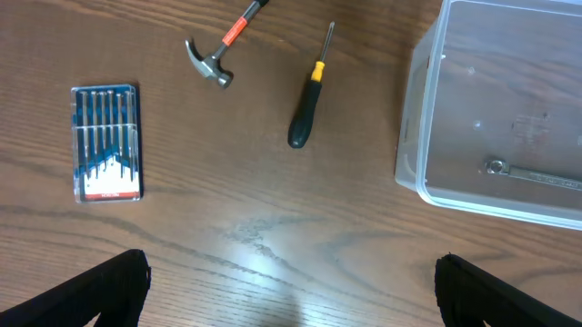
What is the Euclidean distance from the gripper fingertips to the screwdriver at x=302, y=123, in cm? 24.4 cm
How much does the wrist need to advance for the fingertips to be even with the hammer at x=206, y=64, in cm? 27.8 cm
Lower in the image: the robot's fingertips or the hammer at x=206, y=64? the robot's fingertips
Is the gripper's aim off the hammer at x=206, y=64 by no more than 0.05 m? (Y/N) N
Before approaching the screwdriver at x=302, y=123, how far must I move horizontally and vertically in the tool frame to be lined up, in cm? 1.0 cm right / 3.2 cm down
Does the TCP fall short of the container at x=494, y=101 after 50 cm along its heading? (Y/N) N
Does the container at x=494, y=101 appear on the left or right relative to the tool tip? right
